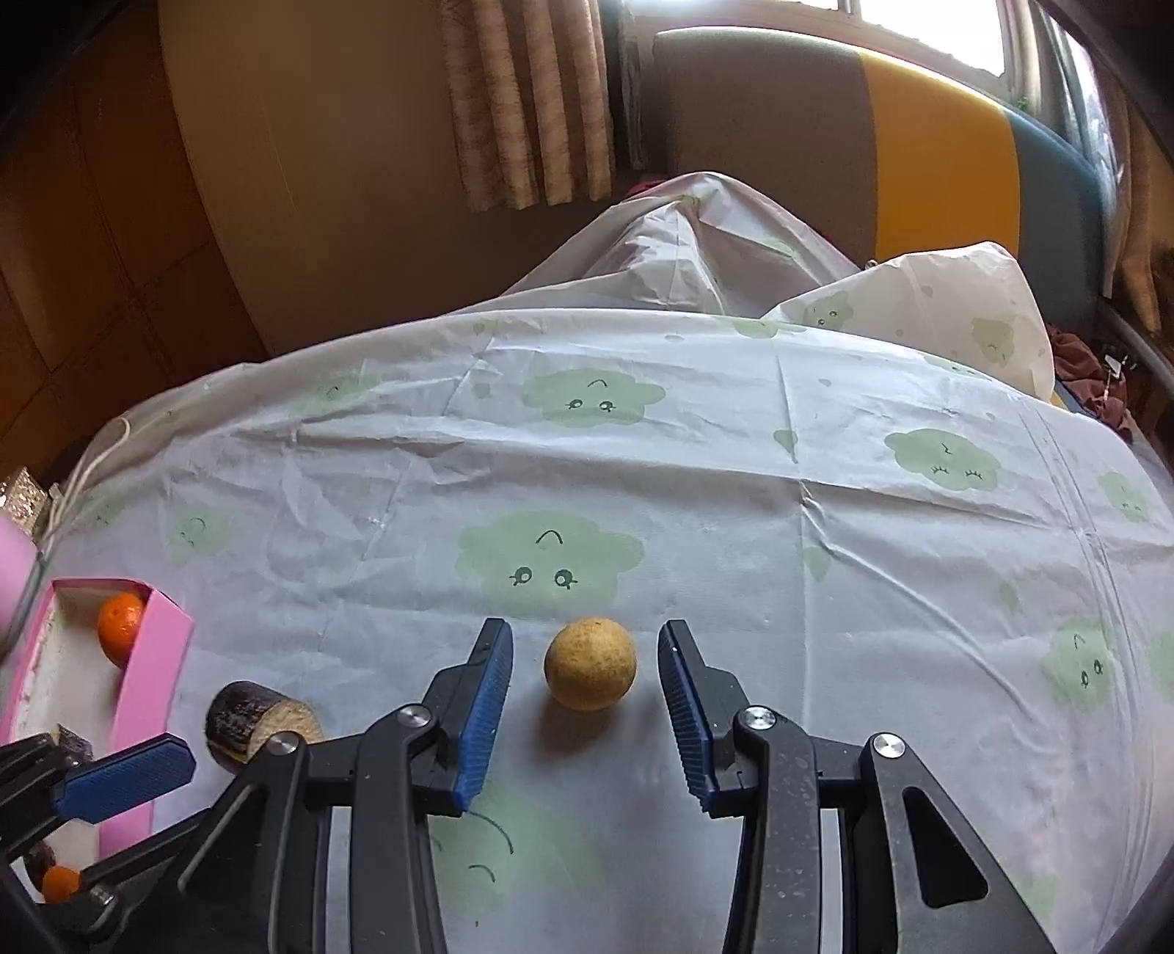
Query: need width of the round tan longan
[meters]
Result: 0.025
Query: depth of the round tan longan
[meters]
Result: 0.113
